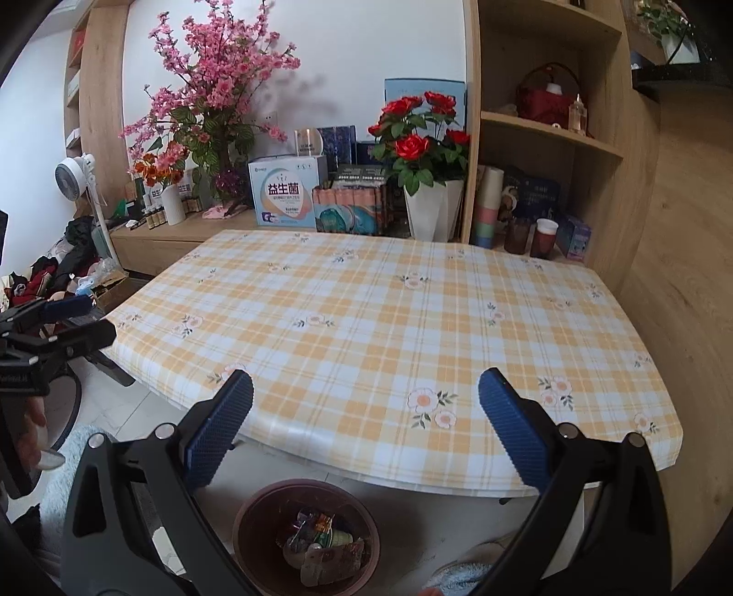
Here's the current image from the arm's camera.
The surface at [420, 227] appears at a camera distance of 76cm.
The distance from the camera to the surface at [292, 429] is 30cm.
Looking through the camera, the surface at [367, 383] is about 36cm away.
